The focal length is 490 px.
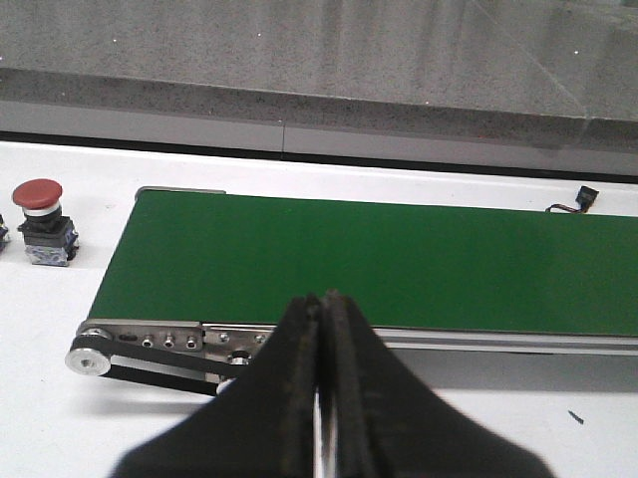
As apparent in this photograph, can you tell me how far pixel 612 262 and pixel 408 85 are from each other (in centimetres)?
32.3

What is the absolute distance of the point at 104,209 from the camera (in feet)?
1.72

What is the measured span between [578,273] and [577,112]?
0.962ft

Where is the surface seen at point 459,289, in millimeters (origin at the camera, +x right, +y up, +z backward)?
(109, -57, -385)

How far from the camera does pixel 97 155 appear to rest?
0.60 meters

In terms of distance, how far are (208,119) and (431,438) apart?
0.58 meters

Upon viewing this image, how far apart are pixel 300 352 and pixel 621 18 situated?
48.57 inches

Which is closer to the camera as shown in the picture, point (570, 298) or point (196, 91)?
point (570, 298)

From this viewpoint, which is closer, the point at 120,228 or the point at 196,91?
the point at 120,228

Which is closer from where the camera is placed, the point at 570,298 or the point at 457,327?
the point at 457,327

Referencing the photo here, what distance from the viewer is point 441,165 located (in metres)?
0.66

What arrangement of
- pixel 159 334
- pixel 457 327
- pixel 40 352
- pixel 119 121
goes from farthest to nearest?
pixel 119 121
pixel 40 352
pixel 457 327
pixel 159 334

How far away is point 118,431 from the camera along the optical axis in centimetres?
34.1

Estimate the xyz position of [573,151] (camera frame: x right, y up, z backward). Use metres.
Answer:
(0.333, 0.086, -0.647)

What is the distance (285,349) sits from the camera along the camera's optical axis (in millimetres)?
91

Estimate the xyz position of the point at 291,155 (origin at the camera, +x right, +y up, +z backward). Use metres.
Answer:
(-0.037, 0.081, -0.642)

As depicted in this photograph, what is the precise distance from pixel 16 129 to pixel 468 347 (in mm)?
577

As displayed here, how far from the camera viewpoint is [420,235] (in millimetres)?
433

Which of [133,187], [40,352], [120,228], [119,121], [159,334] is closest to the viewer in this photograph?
[159,334]

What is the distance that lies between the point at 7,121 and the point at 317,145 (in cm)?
37.8

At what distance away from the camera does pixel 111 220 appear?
0.51m

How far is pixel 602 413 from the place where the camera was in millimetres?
392

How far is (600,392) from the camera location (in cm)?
40.7
